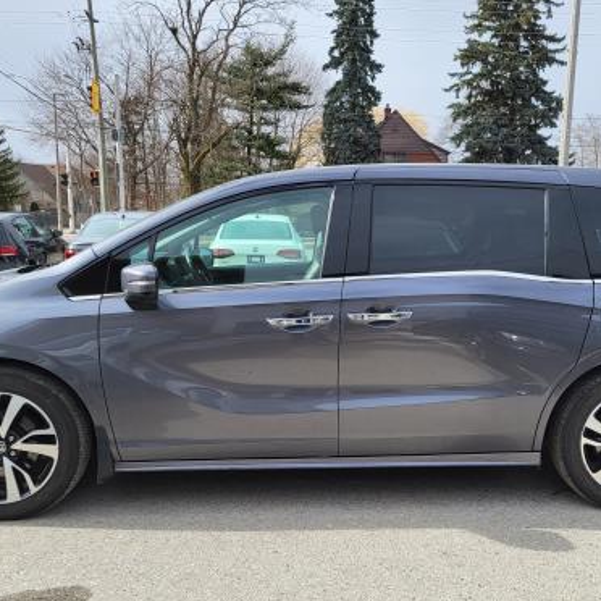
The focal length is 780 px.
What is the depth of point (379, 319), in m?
3.561
